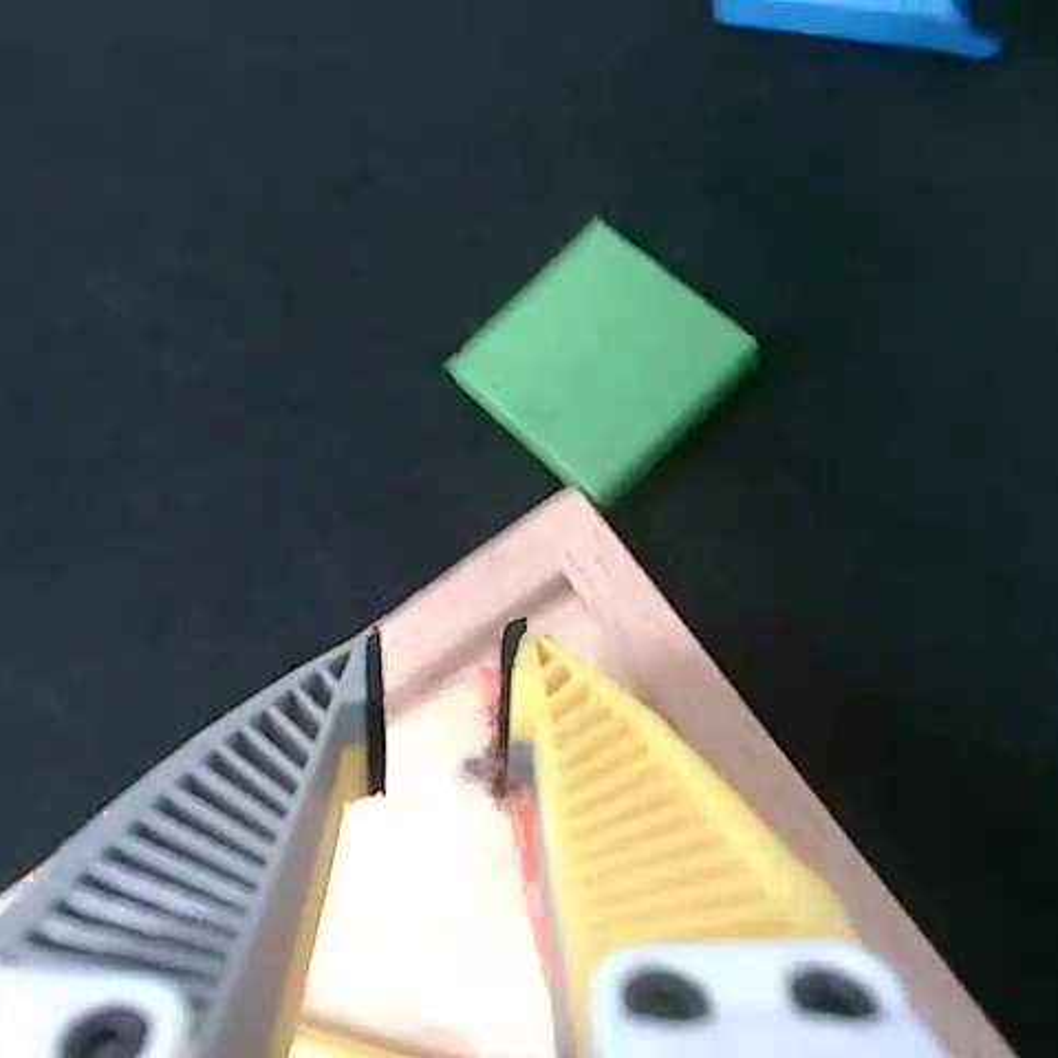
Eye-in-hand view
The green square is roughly 3.6 cm across.
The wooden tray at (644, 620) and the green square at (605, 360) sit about 4.1 cm from each other.
